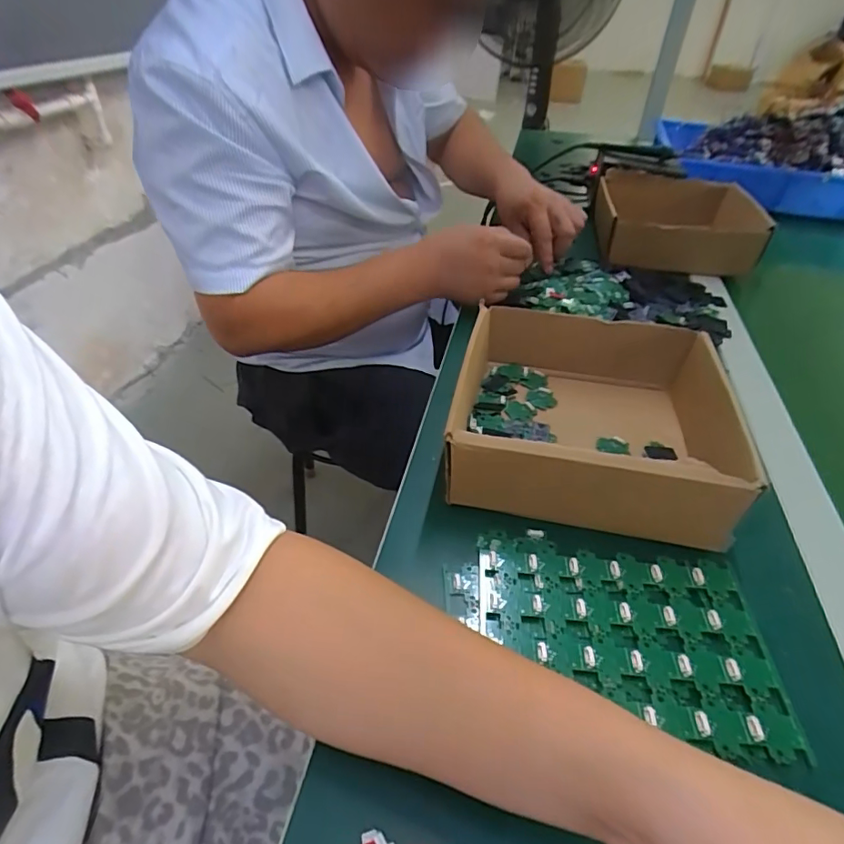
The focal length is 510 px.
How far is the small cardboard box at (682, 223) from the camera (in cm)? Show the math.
Endpoints: (592, 212), (770, 237)
Actual size ≈ 27.4 cm
Size in pixels = sqrt((770 - 592)^2 + (237 - 212)^2) = 180 px
Depth = focal length * actual size / size in pixels = 510 * 27.4 / 180 = 77.6 cm
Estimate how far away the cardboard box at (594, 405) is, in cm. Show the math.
Endpoints: (446, 423), (766, 482)
Actual size ≈ 27.8 cm
Size in pixels = sqrt((766 - 446)^2 + (482 - 423)^2) = 325 px
Depth = focal length * actual size / size in pixels = 510 * 27.8 / 325 = 43.6 cm
